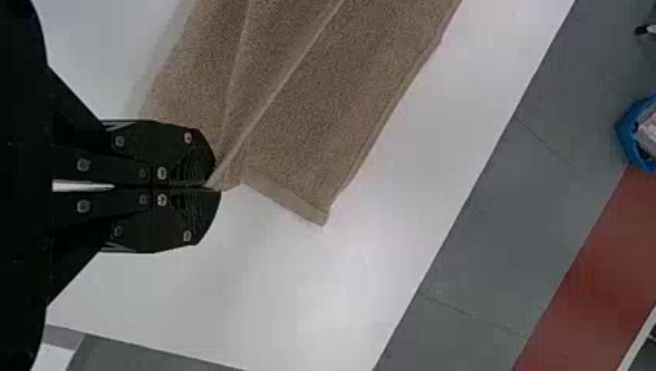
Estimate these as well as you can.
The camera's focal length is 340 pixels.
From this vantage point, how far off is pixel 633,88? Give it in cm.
155.5 centimeters
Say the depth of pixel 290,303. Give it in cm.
32.3 centimeters
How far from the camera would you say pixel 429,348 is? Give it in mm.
1486 millimeters
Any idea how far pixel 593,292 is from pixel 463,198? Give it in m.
1.982 meters
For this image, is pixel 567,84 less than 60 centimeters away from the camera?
no
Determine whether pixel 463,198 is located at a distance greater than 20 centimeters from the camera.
yes
